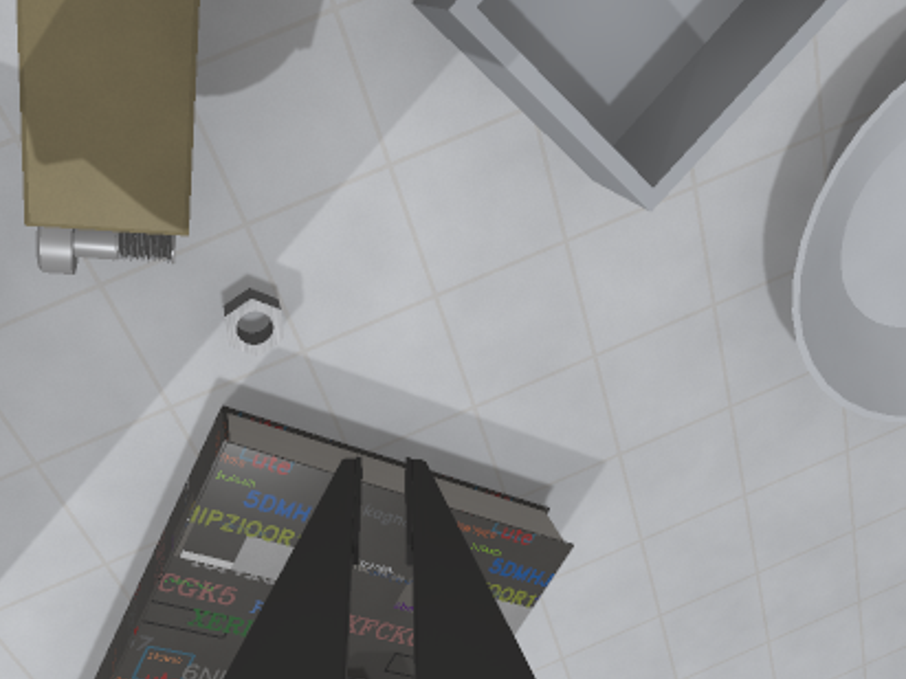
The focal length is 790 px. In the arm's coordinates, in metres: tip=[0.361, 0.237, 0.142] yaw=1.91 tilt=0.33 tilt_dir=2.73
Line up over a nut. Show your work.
Nut: at (253, 339)
Spot straight below the gripper: (302, 255)
Gap right in the image: about -0.019 m
Gap up in the image: about -0.028 m
Image right, in the arm's axes = (cos(yaw), sin(yaw)) = (cos(1.91), sin(1.91)) = (-0.333, 0.943)
Image up, in the arm's axes = (-sin(yaw), cos(yaw)) = (-0.943, -0.333)
Move = gap right * image right + gap up * image up = -0.019 * (-0.333, 0.943) + (-0.028) * (-0.943, -0.333) = (0.033, -0.009) m
Target = tip + move = (0.361, 0.237) + (0.033, -0.009) = (0.394, 0.228) m
Distance to move = sqrt(0.033^2 + (-0.009)^2) = 0.034 m
Already lined up (within 0.02 m)? 0.034 >= 0.02, so no
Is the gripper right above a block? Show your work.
Block: at (106, 49)
Spot straight below the gripper: (302, 255)
Gap right in the image: about -0.052 m
Gap up in the image: about 0.073 m
Image right, in the arm's axes = (cos(yaw), sin(yaw)) = (cos(1.91), sin(1.91)) = (-0.333, 0.943)
Image up, in the arm's axes = (-sin(yaw), cos(yaw)) = (-0.943, -0.333)
Move = gap right * image right + gap up * image up = -0.052 * (-0.333, 0.943) + 0.073 * (-0.943, -0.333) = (-0.052, -0.073) m
Target = tip + move = (0.361, 0.237) + (-0.052, -0.073) = (0.309, 0.164) m
Distance to move = sqrt((-0.052)^2 + (-0.073)^2) = 0.090 m
Lined up (within 0.02 m)? 0.090 >= 0.02, so no
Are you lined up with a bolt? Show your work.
Bolt: at (97, 245)
Spot straight below the gripper: (302, 255)
Gap right in the image: about -0.064 m
Gap up in the image: about 0.013 m
Image right, in the arm's axes = (cos(yaw), sin(yaw)) = (cos(1.91), sin(1.91)) = (-0.333, 0.943)
Image up, in the arm's axes = (-sin(yaw), cos(yaw)) = (-0.943, -0.333)
Move = gap right * image right + gap up * image up = -0.064 * (-0.333, 0.943) + 0.013 * (-0.943, -0.333) = (0.009, -0.065) m
Target = tip + move = (0.361, 0.237) + (0.009, -0.065) = (0.370, 0.172) m
Distance to move = sqrt(0.009^2 + (-0.065)^2) = 0.066 m
Lined up (within 0.02 m)? 0.066 >= 0.02, so no
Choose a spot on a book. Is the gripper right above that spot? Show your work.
Book: at (221, 596)
Spot straight below the gripper: (302, 255)
Gap right in the image: about -0.037 m
Gap up in the image: about -0.124 m
Image right, in the arm's axes = (cos(yaw), sin(yaw)) = (cos(1.91), sin(1.91)) = (-0.333, 0.943)
Image up, in the arm's axes = (-sin(yaw), cos(yaw)) = (-0.943, -0.333)
Move = gap right * image right + gap up * image up = -0.037 * (-0.333, 0.943) + (-0.124) * (-0.943, -0.333) = (0.129, 0.006) m
Target = tip + move = (0.361, 0.237) + (0.129, 0.006) = (0.490, 0.243) m
Distance to move = sqrt(0.129^2 + 0.006^2) = 0.129 m
Lined up (within 0.02 m)? 0.129 >= 0.02, so no
